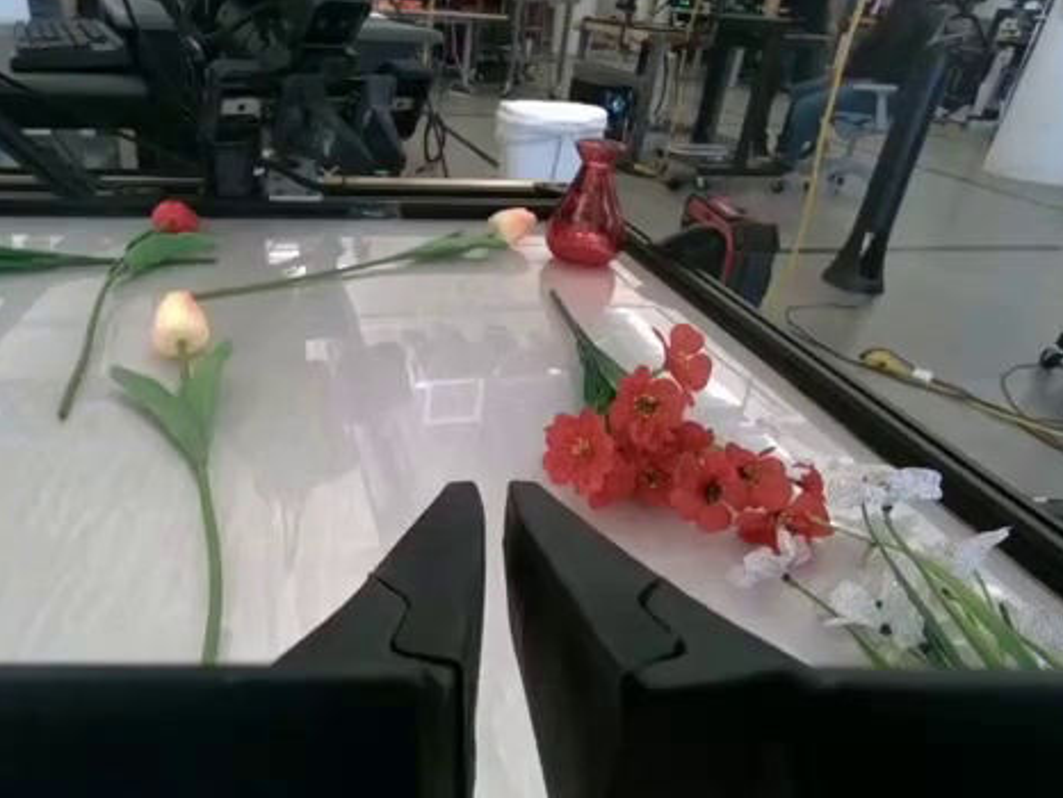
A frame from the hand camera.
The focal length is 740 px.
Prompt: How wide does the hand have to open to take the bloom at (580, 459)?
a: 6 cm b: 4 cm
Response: b: 4 cm

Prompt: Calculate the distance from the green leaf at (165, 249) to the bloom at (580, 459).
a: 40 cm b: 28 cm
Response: a: 40 cm

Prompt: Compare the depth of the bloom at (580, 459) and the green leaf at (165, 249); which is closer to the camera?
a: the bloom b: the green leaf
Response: a: the bloom

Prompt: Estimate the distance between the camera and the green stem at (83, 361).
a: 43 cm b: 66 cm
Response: a: 43 cm

